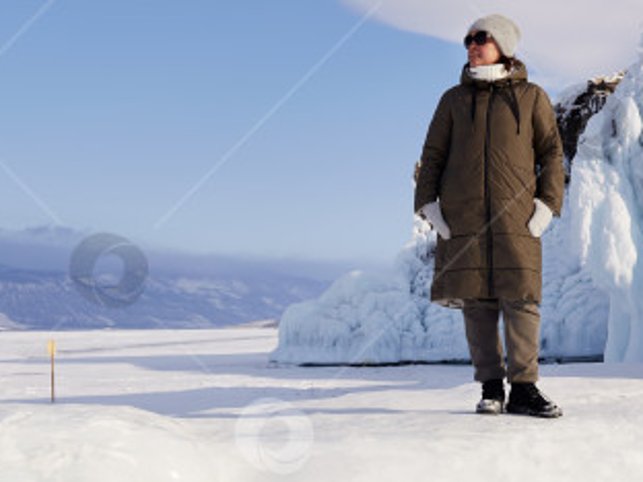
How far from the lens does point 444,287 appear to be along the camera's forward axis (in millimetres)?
4800

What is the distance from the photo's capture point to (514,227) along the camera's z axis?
15.5 feet

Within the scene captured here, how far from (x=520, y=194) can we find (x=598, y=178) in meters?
10.1

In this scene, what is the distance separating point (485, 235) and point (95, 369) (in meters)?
20.6

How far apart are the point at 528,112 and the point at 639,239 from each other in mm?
10161

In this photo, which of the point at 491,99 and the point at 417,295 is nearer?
the point at 491,99

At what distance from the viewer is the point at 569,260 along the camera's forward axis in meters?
19.4

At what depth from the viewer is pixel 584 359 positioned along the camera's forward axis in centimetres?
1955

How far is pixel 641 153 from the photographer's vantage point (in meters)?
14.3

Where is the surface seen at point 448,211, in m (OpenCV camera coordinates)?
(0.67, -0.15, 4.87)

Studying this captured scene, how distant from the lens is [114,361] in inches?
1140

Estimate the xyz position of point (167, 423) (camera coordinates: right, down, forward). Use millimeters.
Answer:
(-666, 803, 4097)

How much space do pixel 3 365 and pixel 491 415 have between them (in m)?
27.1

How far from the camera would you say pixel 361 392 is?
6.99 m

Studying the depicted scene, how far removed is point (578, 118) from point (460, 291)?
18853 millimetres

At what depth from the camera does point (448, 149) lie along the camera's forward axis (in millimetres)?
4984

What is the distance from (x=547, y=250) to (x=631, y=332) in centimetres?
601

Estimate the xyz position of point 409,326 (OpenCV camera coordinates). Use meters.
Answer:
(2.05, 1.99, 21.41)

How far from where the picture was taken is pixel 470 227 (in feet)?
15.7
